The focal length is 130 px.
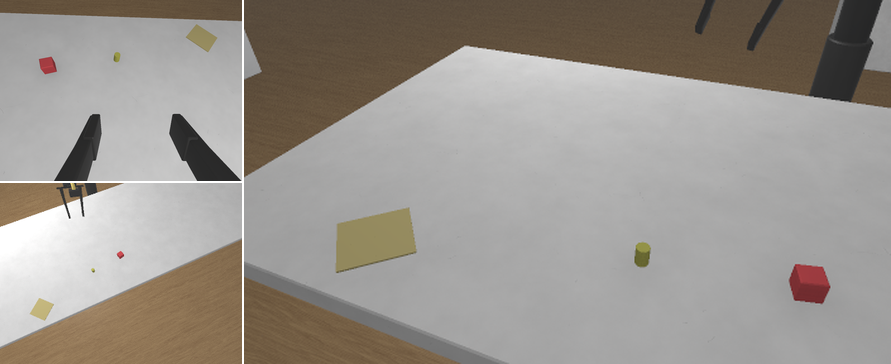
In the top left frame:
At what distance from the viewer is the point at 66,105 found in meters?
0.28

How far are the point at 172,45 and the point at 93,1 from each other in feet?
4.88

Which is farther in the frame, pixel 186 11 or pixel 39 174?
pixel 186 11

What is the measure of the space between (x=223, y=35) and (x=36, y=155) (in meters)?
0.63

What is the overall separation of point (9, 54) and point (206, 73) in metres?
0.52

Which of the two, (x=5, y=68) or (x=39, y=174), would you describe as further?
(x=5, y=68)

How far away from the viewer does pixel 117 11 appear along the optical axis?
148.1cm

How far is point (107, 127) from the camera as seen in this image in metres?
0.28

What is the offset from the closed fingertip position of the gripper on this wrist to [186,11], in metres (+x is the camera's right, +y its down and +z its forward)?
(0.837, -1.045, 1.564)

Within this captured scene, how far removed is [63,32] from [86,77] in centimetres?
15.7

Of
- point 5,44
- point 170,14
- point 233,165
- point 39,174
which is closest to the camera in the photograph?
point 39,174

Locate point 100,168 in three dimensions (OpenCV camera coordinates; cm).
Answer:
(-3.9, 14.9, 24.6)

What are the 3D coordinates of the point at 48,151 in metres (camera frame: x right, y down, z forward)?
(-0.138, 0.115, 0.245)

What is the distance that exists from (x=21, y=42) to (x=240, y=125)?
588mm

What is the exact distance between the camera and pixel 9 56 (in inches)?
12.05

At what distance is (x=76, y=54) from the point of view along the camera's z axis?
0.34 meters

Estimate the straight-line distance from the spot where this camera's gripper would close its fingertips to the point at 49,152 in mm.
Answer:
226

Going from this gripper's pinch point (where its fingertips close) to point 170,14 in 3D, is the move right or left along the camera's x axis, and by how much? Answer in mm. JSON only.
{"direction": "right", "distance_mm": 606}

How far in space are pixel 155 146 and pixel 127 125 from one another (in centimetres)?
7.2

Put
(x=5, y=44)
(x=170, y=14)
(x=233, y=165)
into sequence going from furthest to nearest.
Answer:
(x=170, y=14) → (x=5, y=44) → (x=233, y=165)

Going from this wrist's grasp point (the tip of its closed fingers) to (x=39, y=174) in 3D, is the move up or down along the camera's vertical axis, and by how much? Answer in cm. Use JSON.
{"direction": "down", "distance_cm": 12.4}

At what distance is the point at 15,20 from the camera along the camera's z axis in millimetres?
348

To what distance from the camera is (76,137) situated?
260mm

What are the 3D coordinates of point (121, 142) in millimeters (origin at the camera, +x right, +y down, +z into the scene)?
(0, 109, 269)

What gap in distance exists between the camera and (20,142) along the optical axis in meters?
0.24

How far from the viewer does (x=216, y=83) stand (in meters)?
0.36
